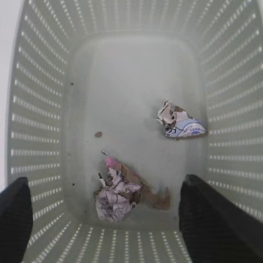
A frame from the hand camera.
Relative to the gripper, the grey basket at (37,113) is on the left.
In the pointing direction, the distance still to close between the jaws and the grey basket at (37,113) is 9.6 centimeters.
